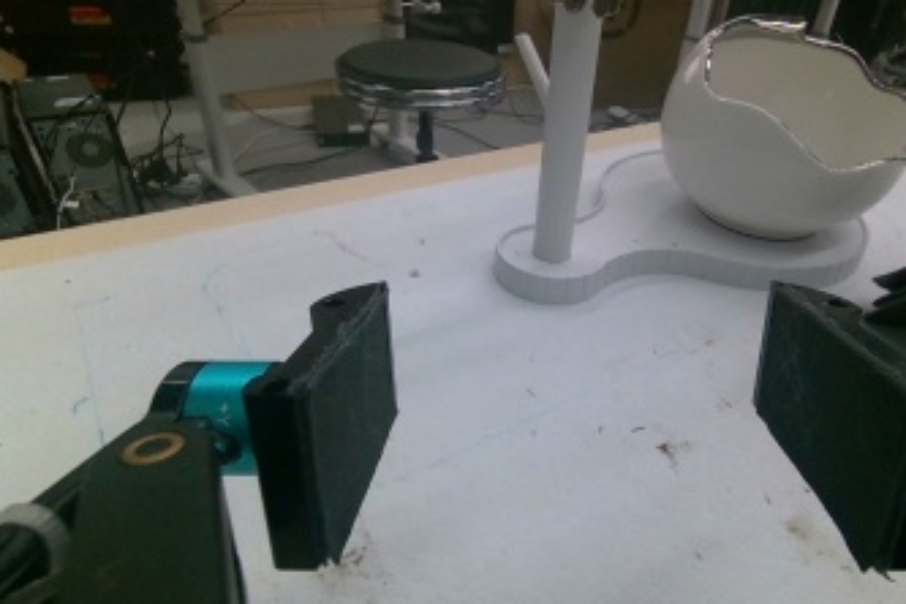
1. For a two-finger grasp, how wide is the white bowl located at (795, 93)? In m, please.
Roughly 0.123 m.
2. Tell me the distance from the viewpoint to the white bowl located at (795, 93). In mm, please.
Roughly 356 mm.
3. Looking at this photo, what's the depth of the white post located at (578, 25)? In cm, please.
Roughly 23.2 cm.
